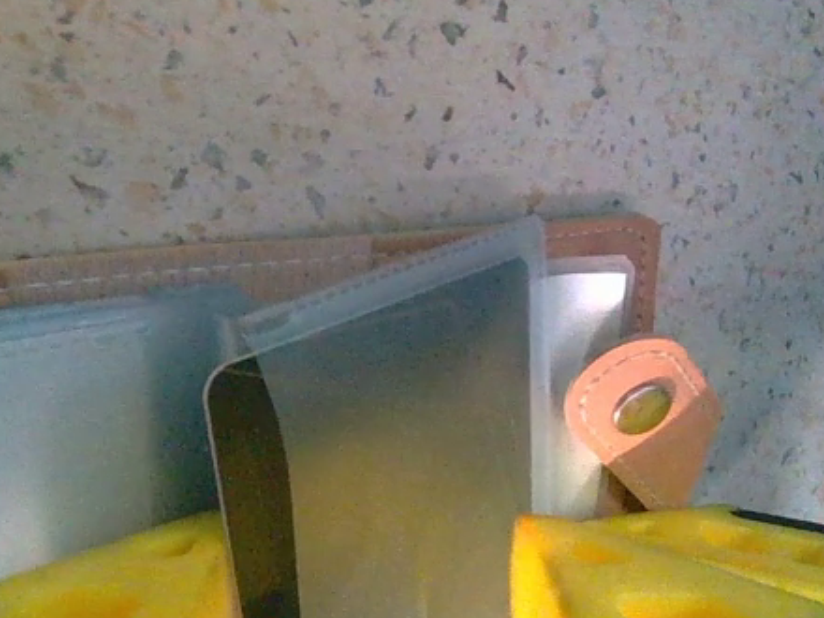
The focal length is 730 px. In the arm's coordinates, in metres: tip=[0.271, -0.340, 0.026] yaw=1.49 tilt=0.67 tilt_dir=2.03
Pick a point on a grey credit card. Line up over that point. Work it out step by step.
Grey credit card: at (392, 476)
Where the gripper would land: (371, 545)
Offset right in the picture ≈ 0.003 m
Offset up in the picture ≈ 0.008 m
Picture right, in the arm's axes = (cos(yaw), sin(yaw)) = (cos(1.49), sin(1.49)) = (0.081, 0.997)
Picture up, in the arm's axes = (-sin(yaw), cos(yaw)) = (-0.997, 0.081)
Move = offset right * picture right + offset up * picture up = 0.003 * (0.081, 0.997) + 0.008 * (-0.997, 0.081) = (-0.008, 0.004) m
New position = tip + move = (0.271, -0.340) + (-0.008, 0.004) = (0.263, -0.336) m
Distance to move = sqrt((-0.008)^2 + 0.004^2) = 0.009 m
Already lined up (within 0.02 m)? 0.009 < 0.02, so yes
